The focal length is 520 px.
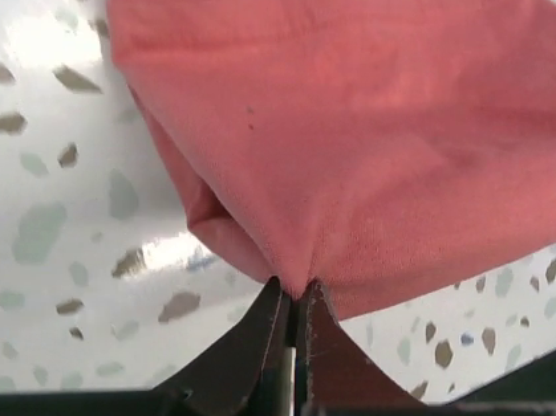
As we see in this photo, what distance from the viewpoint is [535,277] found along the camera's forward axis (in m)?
0.35

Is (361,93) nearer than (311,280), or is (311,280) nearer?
(311,280)

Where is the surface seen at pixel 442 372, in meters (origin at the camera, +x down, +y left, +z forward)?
(0.107, -0.106, 0.325)

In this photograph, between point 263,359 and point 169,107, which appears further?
point 169,107

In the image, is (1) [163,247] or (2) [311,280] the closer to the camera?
(2) [311,280]

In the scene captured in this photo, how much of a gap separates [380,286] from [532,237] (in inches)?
2.58

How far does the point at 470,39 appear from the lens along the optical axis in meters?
0.27

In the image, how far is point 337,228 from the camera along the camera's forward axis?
0.523ft

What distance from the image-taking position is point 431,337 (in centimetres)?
31.8

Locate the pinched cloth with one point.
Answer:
(331, 174)

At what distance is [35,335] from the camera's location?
0.23m

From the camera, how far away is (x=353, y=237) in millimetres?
159

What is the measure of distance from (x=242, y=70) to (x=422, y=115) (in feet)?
0.31

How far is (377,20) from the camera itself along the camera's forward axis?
258 mm

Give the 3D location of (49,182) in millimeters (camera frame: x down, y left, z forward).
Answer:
(-11, 93, 221)

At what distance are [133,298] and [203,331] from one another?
0.04m

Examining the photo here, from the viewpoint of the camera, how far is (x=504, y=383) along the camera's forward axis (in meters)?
0.35

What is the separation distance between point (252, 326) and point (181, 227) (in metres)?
0.15
